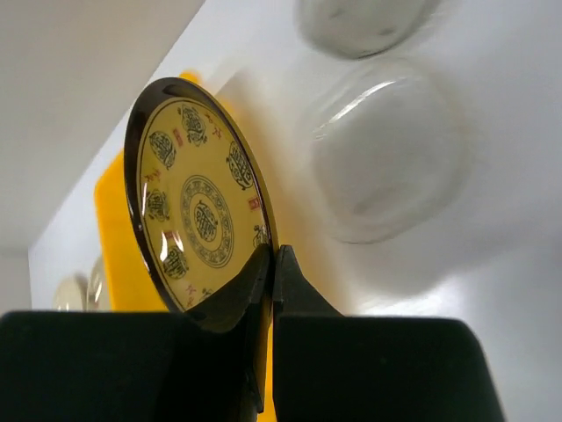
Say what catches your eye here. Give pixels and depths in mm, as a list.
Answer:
- yellow bin (119,237): 448 mm
- brown-gold plate (198,211): 185 mm

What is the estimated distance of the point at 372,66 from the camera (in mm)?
306

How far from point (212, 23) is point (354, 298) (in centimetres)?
40.8

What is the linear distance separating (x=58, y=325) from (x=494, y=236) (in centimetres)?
25.7

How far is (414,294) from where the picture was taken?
0.260 metres

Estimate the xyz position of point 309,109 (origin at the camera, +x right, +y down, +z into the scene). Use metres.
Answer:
(0.021, -0.099, 0.345)

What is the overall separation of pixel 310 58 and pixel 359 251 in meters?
0.202

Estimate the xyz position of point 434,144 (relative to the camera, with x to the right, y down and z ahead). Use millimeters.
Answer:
(112, -49, 264)

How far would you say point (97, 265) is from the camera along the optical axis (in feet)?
1.906

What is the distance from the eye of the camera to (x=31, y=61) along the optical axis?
0.471 meters

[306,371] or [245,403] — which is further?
[245,403]

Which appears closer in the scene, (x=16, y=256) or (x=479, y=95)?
(x=479, y=95)

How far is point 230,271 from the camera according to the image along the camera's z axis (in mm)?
175

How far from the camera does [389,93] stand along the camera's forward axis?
292 millimetres

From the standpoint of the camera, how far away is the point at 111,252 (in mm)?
434

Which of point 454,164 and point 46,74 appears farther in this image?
point 46,74

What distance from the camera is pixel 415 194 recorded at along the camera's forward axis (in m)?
0.268

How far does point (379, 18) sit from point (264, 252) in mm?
272
